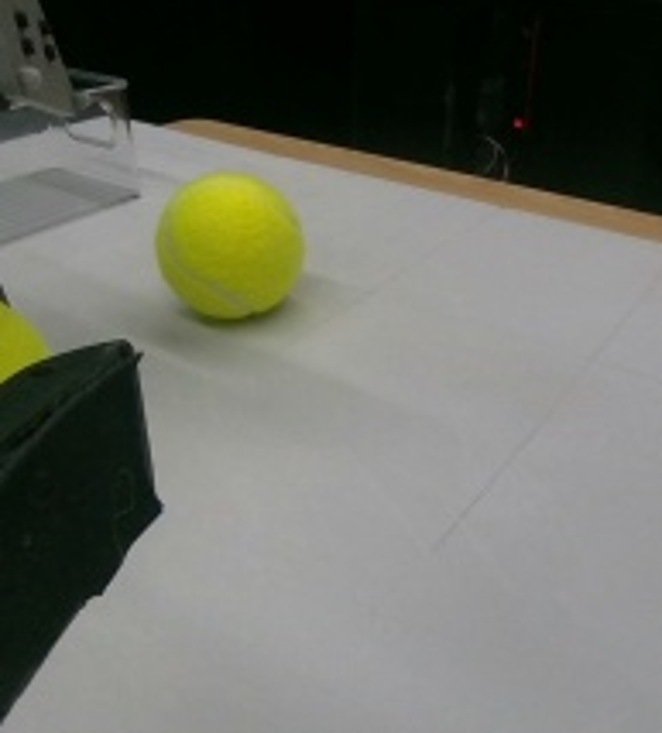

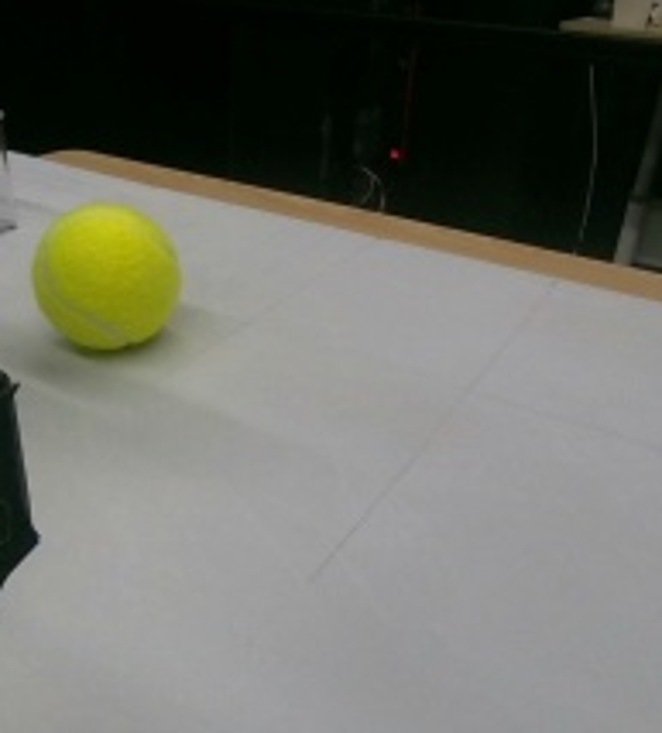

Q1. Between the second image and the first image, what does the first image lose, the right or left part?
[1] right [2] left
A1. [1]

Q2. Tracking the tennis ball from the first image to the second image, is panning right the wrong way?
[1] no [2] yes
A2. [2]

